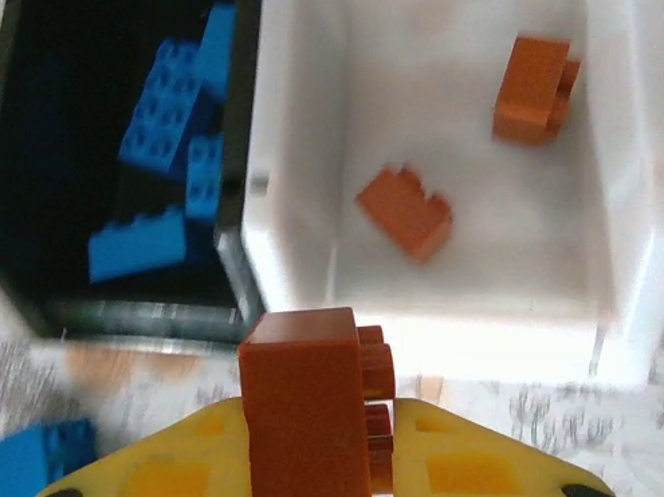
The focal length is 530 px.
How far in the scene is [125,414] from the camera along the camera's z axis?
0.250m

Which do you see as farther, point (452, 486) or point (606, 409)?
point (606, 409)

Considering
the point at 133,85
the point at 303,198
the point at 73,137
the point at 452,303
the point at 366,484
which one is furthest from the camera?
the point at 133,85

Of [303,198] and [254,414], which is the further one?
[303,198]

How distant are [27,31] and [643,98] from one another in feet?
0.753

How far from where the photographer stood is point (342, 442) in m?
0.079

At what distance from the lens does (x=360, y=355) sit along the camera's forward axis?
0.078 metres

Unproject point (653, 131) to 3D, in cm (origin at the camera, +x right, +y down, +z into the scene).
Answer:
(8.3, -3.0, 13.6)

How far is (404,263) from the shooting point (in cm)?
22.3

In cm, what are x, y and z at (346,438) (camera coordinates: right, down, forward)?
(0.2, 2.8, 7.8)

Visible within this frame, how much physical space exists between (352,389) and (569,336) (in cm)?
11.2

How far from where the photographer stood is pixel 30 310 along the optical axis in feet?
0.710

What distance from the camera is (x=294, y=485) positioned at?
79mm

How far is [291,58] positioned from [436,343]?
0.107 metres

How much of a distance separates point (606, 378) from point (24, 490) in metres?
0.233

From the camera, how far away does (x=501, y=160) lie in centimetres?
22.0

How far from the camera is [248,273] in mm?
173

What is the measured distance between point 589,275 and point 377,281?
8.2 cm

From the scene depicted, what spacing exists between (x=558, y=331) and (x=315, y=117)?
112 mm

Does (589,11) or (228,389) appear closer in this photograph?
(589,11)

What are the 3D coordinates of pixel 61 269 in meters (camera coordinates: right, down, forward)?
(-0.122, 0.010, 0.230)

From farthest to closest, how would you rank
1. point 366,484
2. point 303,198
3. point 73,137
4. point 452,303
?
1. point 73,137
2. point 452,303
3. point 303,198
4. point 366,484

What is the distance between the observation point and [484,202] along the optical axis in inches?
8.61
